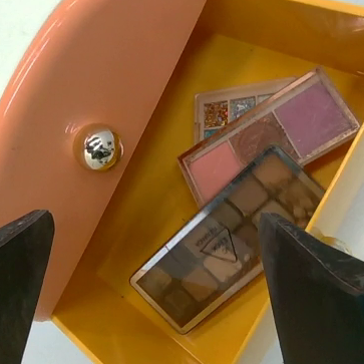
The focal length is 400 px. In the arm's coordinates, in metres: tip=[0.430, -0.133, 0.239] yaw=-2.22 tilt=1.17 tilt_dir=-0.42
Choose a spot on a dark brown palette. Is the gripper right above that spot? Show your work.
Dark brown palette: pixel (231, 234)
Spot straight below the gripper: (239, 239)
Error right in the picture ≈ -0.004 m
Error up in the picture ≈ 0.003 m
Picture right, in the arm's axes = (cos(yaw), sin(yaw)) = (cos(-2.22), sin(-2.22)) = (-0.605, -0.797)
Picture up, in the arm's axes = (-sin(yaw), cos(yaw)) = (0.797, -0.605)
Move = error right * picture right + error up * picture up = -0.004 * (-0.605, -0.797) + 0.003 * (0.797, -0.605) = (0.005, 0.001) m
New position = tip + move = (0.430, -0.133) + (0.005, 0.001) = (0.435, -0.132) m
Distance to move = sqrt(0.005^2 + 0.001^2) = 0.005 m
Lined up (within 0.02 m)? 0.005 < 0.02, so yes
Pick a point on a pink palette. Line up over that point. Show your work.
Pink palette: pixel (271, 133)
Spot straight below the gripper: (239, 239)
Error right in the picture ≈ 0.023 m
Error up in the picture ≈ 0.063 m
Picture right, in the arm's axes = (cos(yaw), sin(yaw)) = (cos(-2.22), sin(-2.22)) = (-0.605, -0.797)
Picture up, in the arm's axes = (-sin(yaw), cos(yaw)) = (0.797, -0.605)
Move = error right * picture right + error up * picture up = 0.023 * (-0.605, -0.797) + 0.063 * (0.797, -0.605) = (0.036, -0.056) m
New position = tip + move = (0.430, -0.133) + (0.036, -0.056) = (0.466, -0.189) m
Distance to move = sqrt(0.036^2 + (-0.056)^2) = 0.067 m
Lined up before the move (within 0.02 m)? 0.067 >= 0.02, so no
